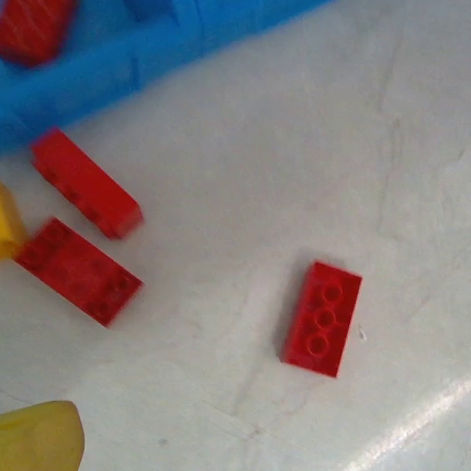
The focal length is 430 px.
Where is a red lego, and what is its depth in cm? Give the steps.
Location: (58, 256)
Edge pixels: (34, 238), (124, 305)
Size in the image = sqrt((124 - 34)^2 + (305 - 238)^2) = 112 px
Physical size ≈ 6.1 cm
Distance from the camera = focal length * physical size / size in the image = 430 * 6.1 / 112 = 23.4 cm
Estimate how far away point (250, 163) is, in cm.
28.8
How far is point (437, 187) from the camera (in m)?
0.314
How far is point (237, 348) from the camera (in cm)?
26.3
